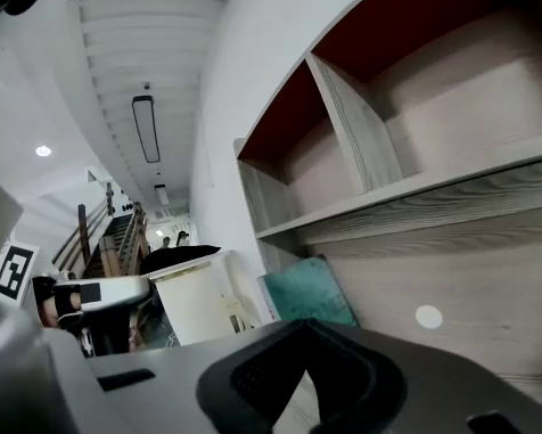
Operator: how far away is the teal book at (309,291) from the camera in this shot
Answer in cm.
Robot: 34.9 cm.
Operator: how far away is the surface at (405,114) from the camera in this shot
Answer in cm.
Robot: 19.2 cm.
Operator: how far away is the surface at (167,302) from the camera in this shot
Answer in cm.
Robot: 67.6 cm.
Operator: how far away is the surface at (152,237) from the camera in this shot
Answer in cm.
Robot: 402.0 cm.
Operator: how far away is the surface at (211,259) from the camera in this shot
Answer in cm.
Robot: 77.1 cm.
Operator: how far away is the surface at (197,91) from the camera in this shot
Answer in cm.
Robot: 164.2 cm.
